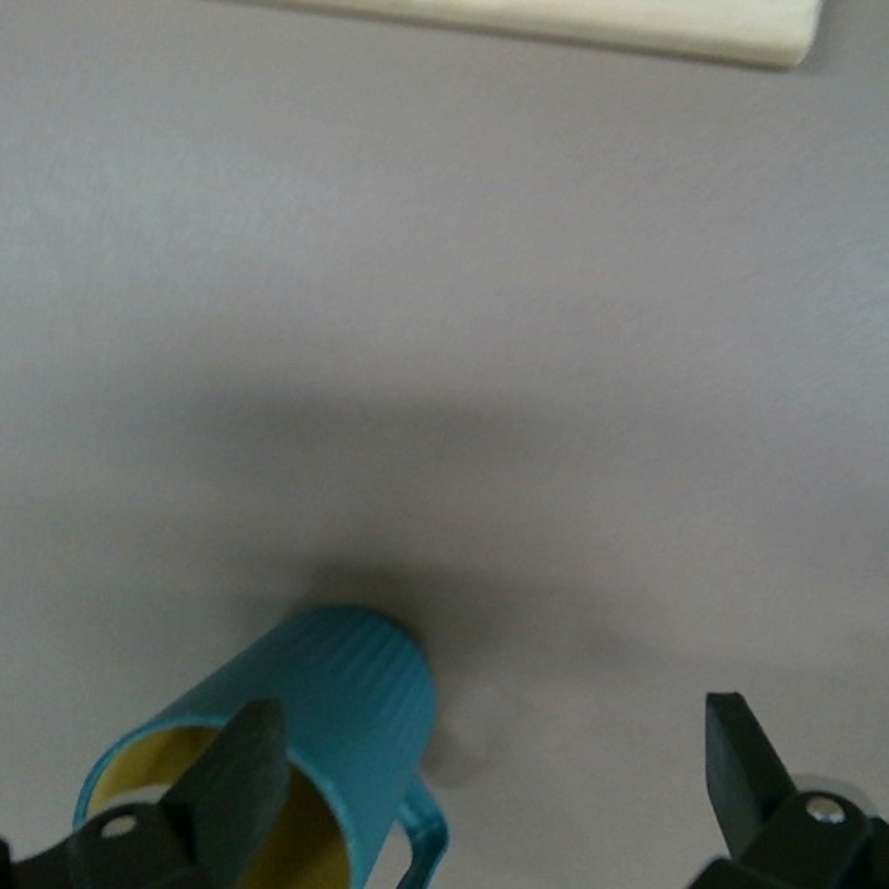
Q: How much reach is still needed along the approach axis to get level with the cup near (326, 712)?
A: 42 millimetres.
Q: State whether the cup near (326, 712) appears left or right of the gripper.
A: Left.
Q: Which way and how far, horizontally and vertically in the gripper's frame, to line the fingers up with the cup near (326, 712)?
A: 52 millimetres to the left / 22 millimetres down.
